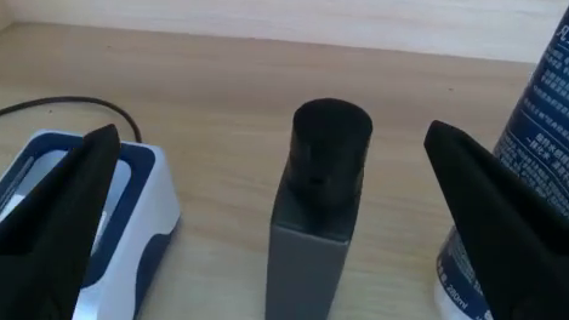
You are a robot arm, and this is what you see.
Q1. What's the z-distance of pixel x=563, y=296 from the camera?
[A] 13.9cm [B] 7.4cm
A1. B

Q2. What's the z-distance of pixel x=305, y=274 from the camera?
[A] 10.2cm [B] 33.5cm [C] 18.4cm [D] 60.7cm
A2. C

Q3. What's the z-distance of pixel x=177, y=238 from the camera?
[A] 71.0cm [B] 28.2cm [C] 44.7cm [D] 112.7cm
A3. B

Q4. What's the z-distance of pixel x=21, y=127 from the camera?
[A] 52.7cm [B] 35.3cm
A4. B

